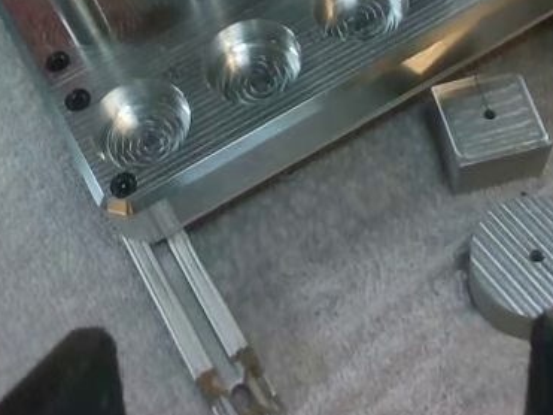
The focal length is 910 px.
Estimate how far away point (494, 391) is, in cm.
35.2
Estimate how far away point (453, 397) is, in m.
0.352
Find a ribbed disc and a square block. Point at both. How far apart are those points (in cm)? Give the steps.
Ribbed disc: pixel (534, 256), depth ≈ 34.7 cm
Square block: pixel (491, 129), depth ≈ 37.4 cm
Difference across the image ≈ 4.9 cm
Depth difference = 37.4 − 34.7 = 2.7 cm
Distance = √(difference across the image² + depth difference²) = √(4.9² + 2.7²) = 5.6 cm
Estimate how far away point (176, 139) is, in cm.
36.0
